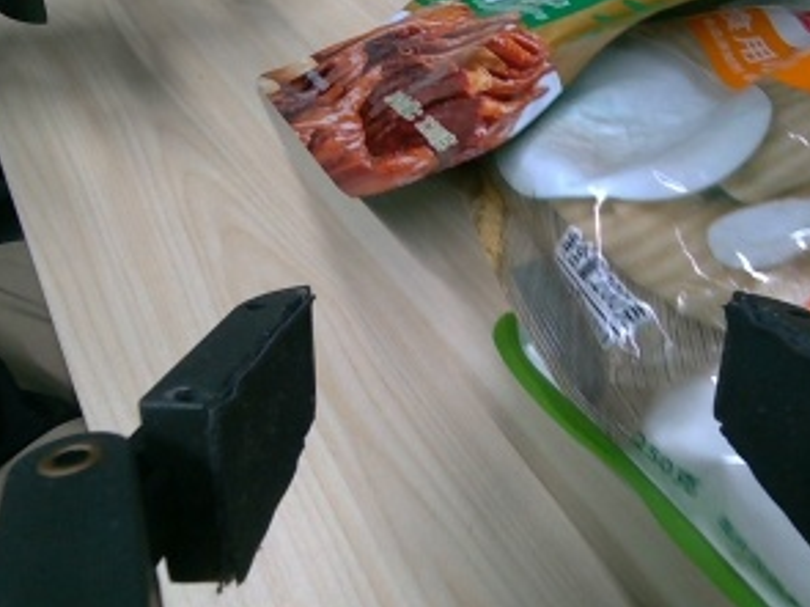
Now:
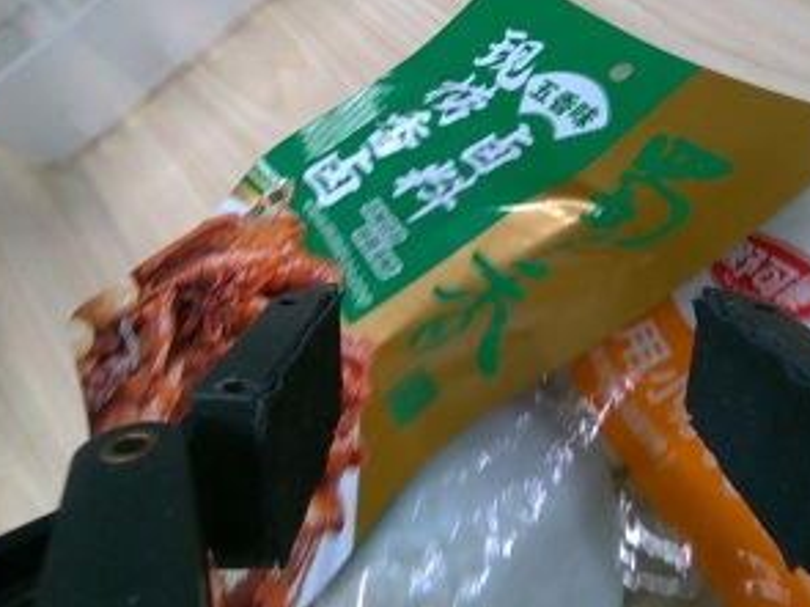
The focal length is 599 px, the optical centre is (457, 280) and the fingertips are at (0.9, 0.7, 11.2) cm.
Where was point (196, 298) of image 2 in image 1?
[386, 41]
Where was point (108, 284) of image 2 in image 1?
[289, 62]
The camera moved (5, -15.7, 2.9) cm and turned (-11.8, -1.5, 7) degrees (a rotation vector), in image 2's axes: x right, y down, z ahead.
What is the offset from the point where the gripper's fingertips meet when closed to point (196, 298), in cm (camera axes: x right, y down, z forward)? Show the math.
Same point in image 1: (386, 41)
Lens distortion: small
Without the rotation = (386, 41) rotated by (11.8, 1.5, -7) degrees = (355, -104)
Parallax in y = -104 − 298 = -402 px
Pixels from centre = -104 − 280 = -384 px
Depth = (focal length × move down − pixels from centre × move ahead) ÷ parallax = (599 × (-15.7) − (-384) × 2.9) ÷ (-402) = (-9404.3 − (-1113.6)) ÷ (-402) = -8290.7 ÷ (-402) = 20.6 cm
Right of the camera = (x − centre x) × depth ÷ focal length = (196 − 457) × 20.6 ÷ 599 = -9.0 cm
Down from the camera = (y − centre y) × depth ÷ focal length = (298 − 280) × 20.6 ÷ 599 = 0.6 cm
From the fingertips = (right, down, depth) − fingertips = (-9.0, 0.6, 20.6) − (0.9, 0.7, 11.2) = (-9.9, -0.1, 9.4) cm
Between the fingers? no
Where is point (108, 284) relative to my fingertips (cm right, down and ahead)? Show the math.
Same point in image 1: (289, 62)
Lens distortion: small
Without the rotation = (289, 62) rotated by (11.8, 1.5, -7) degrees = (254, -64)
Parallax in y = -64 − 284 = -348 px
Pixels from centre = -64 − 280 = -344 px
Depth = (focal length × move down − pixels from centre × move ahead) ÷ parallax = (599 × (-15.7) − (-344) × 2.9) ÷ (-348) = (-9404.3 − (-997.6)) ÷ (-348) = -8406.7 ÷ (-348) = 24.2 cm
Right of the camera ≈ -14.3 cm
Down from the camera ≈ 0.2 cm
From the fingertips = (right, down, depth) − fingertips = (-14.3, 0.2, 24.2) − (0.9, 0.7, 11.2) = (-15.2, -0.5, 13.0) cm
Between the fingers? no
